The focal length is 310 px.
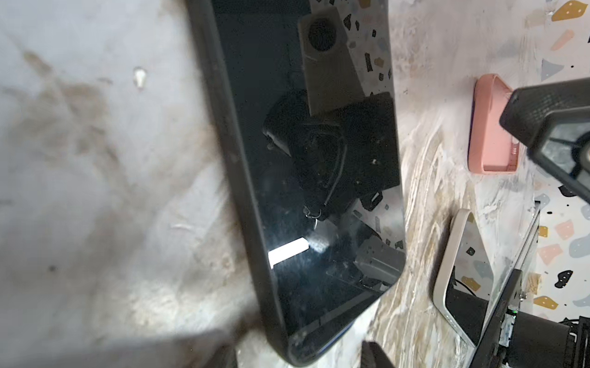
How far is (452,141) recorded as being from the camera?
0.723 feet

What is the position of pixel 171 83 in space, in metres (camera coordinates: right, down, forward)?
(-0.031, -0.023, 0.078)

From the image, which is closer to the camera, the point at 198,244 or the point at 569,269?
the point at 198,244

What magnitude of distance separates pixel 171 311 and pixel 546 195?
0.699 metres

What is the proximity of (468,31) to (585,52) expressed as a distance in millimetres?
431

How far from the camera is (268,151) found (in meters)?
0.092

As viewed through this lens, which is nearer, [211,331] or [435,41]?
[211,331]

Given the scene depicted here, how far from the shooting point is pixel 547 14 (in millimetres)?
493

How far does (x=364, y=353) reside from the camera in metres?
0.088

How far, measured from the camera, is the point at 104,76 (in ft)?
0.222

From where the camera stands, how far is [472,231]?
0.236 meters

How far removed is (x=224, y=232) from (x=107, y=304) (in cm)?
3.3

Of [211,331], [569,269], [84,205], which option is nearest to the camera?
[84,205]

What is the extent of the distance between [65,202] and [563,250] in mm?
764

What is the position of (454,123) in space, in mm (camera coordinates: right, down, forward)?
(113, -40, 221)

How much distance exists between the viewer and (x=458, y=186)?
0.238 m

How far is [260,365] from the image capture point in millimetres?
107
